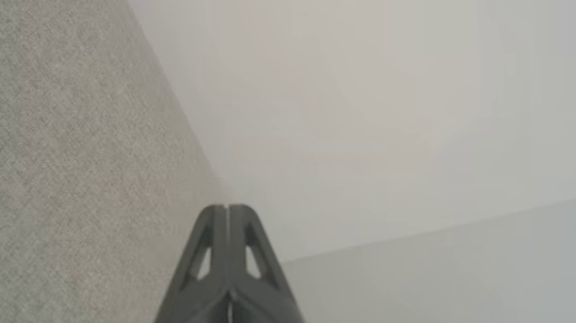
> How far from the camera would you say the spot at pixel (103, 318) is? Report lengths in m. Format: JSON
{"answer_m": 0.225}
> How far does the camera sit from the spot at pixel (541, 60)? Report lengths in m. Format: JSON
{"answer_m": 0.598}
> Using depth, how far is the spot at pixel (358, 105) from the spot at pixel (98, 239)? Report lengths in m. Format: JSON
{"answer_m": 0.483}
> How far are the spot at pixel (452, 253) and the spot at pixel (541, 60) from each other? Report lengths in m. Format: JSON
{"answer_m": 0.347}
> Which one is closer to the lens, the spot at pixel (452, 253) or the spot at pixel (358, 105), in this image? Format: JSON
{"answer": "spot at pixel (358, 105)"}
